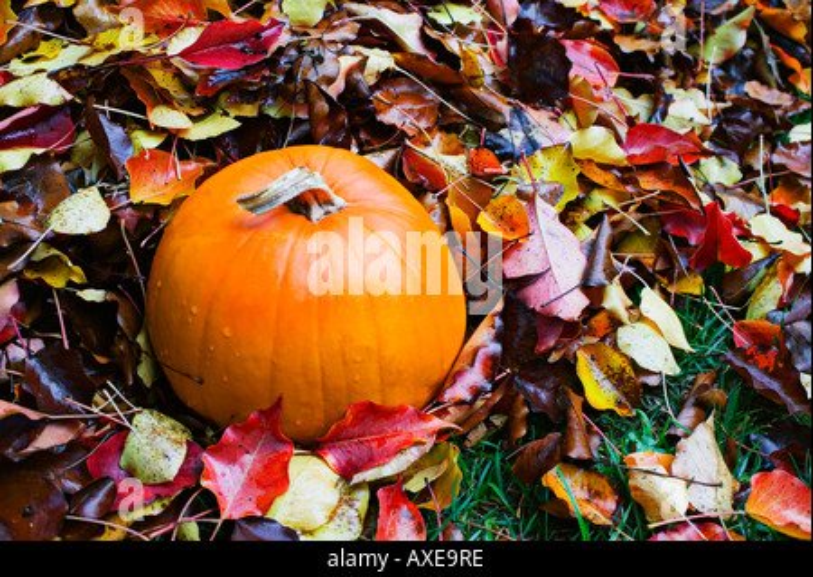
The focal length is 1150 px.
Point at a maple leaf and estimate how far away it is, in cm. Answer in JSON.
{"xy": [374, 436], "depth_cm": 71.2}
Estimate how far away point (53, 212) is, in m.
0.742
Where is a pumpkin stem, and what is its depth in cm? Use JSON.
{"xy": [295, 196], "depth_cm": 69.8}
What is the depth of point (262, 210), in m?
0.699
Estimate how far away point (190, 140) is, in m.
0.798
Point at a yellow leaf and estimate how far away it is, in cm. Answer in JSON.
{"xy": [705, 471], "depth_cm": 73.5}
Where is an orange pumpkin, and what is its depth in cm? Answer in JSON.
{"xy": [302, 292], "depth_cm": 69.2}
